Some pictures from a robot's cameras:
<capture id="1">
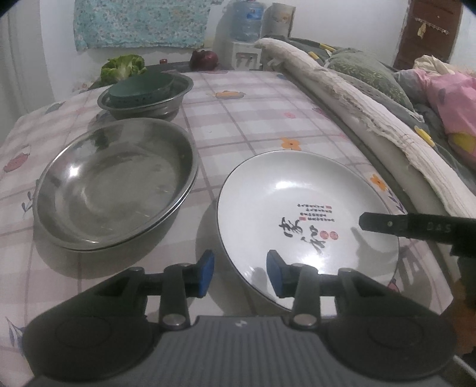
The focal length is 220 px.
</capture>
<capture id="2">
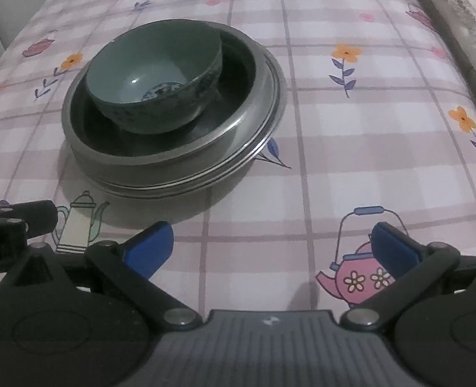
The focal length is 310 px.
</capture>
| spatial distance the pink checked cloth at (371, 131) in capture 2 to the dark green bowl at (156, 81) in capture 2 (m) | 0.202 |
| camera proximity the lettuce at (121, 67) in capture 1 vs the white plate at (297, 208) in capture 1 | white plate |
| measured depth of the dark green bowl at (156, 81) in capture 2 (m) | 0.274 |
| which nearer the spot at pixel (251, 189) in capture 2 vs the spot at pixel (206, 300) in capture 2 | spot at pixel (206, 300) in capture 2 |
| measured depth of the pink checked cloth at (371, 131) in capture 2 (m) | 0.251 |
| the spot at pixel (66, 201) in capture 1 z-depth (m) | 0.204 |
